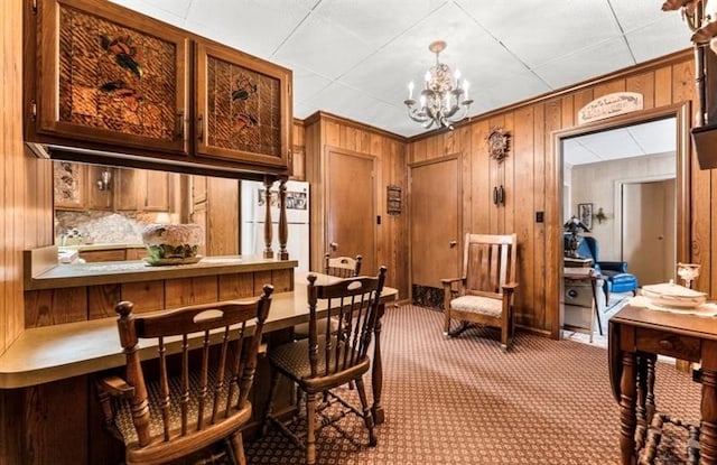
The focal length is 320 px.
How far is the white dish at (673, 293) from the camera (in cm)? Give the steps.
Endpoints: (640, 291), (706, 298)
Real span ≈ 32.1 cm
Span in the image = √((706 − 640)² + (298 − 291)²) = 66 px
Depth = focal length × real span / span in the image = 320 × 32.1 / 66 = 155.6 cm
